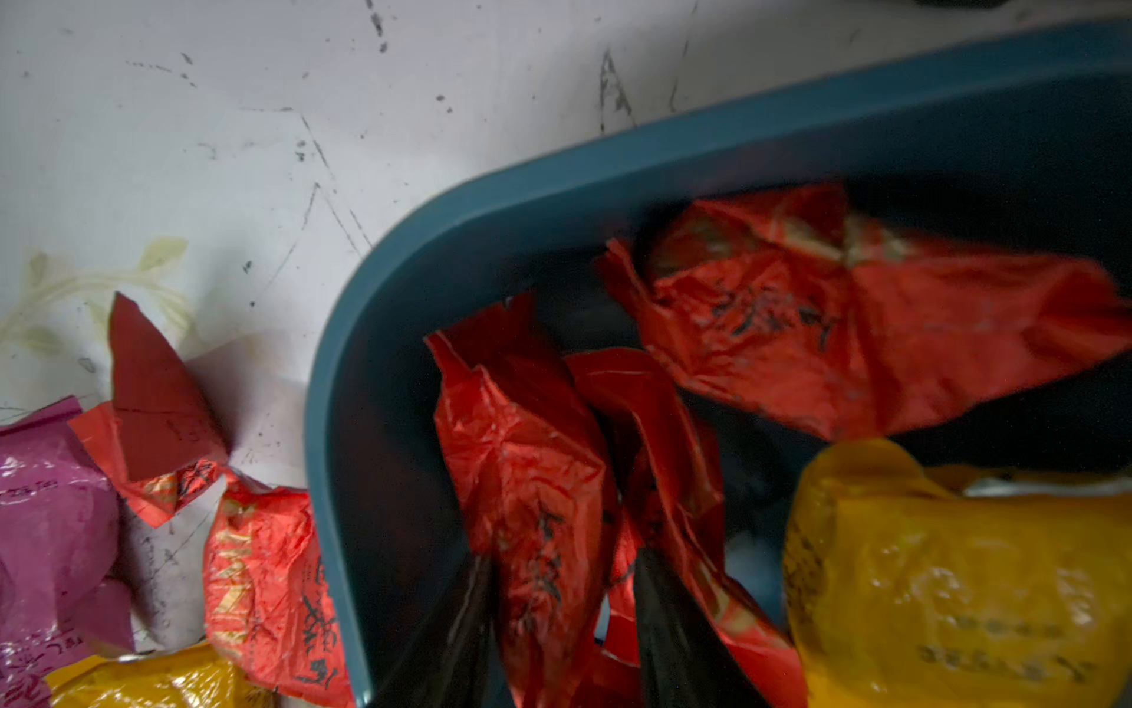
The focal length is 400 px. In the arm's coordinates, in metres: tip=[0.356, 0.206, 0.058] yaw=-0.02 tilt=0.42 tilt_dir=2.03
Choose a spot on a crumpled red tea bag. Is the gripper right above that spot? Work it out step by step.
Crumpled red tea bag: pixel (538, 466)
Going straight down, the gripper lands at: (562, 573)
Gap right in the image ≈ -0.005 m
Gap up in the image ≈ 0.026 m
Image right, in the arm's axes = (cos(yaw), sin(yaw)) = (cos(-0.02), sin(-0.02)) = (1.000, -0.020)
Image up, in the arm's axes = (-sin(yaw), cos(yaw)) = (0.020, 1.000)
Move = gap right * image right + gap up * image up = -0.005 * (1.000, -0.020) + 0.026 * (0.020, 1.000) = (-0.004, 0.026) m
New position = tip + move = (0.356, 0.206) + (-0.004, 0.026) = (0.352, 0.232) m
Distance to move = sqrt((-0.004)^2 + 0.026^2) = 0.026 m
Lined up (within 0.02 m)? 0.026 >= 0.02, so no
